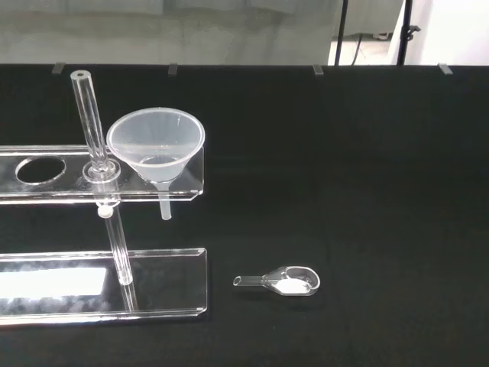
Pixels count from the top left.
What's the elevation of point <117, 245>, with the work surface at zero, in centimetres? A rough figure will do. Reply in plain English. It's 8 centimeters up.
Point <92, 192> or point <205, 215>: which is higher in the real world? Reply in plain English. It's point <92, 192>.
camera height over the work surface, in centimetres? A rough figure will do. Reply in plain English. It's 48 centimeters up.
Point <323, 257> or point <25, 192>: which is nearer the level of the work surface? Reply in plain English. It's point <323, 257>.
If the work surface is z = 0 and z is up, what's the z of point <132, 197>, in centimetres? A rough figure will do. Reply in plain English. It's 18 centimeters up.
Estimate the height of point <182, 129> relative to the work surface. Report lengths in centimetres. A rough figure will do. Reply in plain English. Its height is 22 centimeters.
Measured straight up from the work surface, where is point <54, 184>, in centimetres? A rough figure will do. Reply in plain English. Its height is 18 centimeters.
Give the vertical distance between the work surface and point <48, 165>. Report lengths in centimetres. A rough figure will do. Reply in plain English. It's 17 centimeters up.
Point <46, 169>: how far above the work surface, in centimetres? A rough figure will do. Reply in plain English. It's 17 centimeters up.
